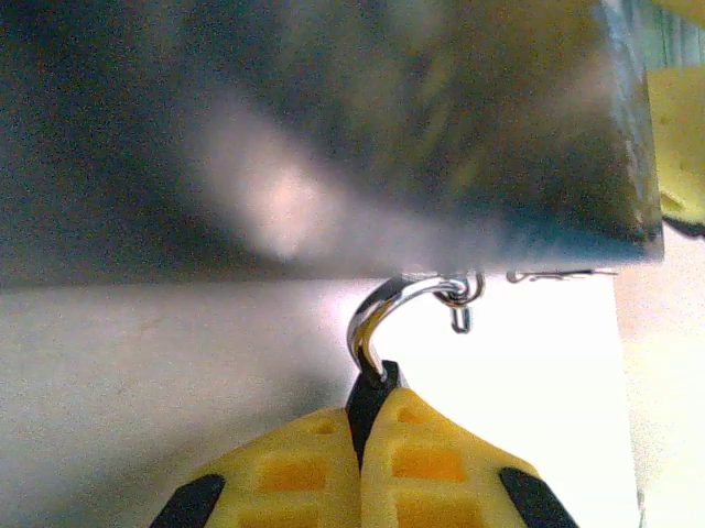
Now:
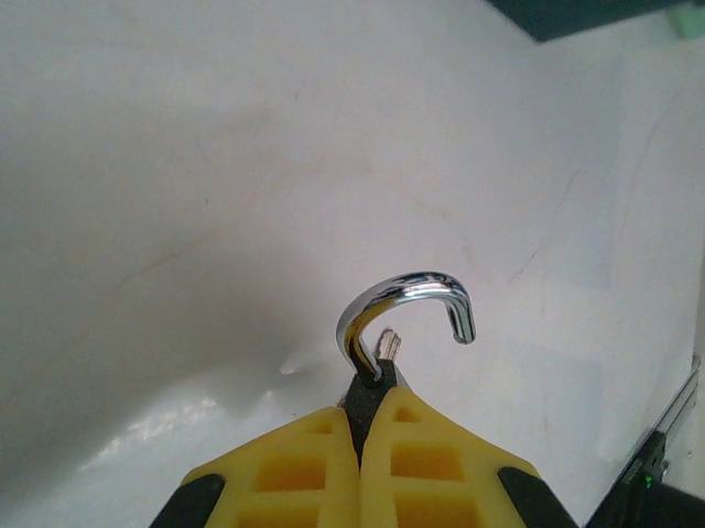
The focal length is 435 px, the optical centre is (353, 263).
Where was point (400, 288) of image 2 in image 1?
moved
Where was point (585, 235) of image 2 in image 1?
hidden
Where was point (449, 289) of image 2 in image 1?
moved
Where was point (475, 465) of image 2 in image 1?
on the gripper
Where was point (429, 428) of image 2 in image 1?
on the gripper
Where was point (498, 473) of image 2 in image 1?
on the gripper
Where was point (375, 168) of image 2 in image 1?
out of view
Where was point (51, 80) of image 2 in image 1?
out of view
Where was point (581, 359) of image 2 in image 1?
out of view
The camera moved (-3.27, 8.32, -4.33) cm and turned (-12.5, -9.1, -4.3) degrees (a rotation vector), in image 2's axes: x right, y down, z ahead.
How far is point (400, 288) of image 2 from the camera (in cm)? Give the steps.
In image 1: it moved, so can't triangulate
Depth by eye ≈ 8.1 cm
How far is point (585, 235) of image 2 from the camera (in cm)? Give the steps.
In image 1: hidden, so can't triangulate
Depth by eye ≈ 26.5 cm
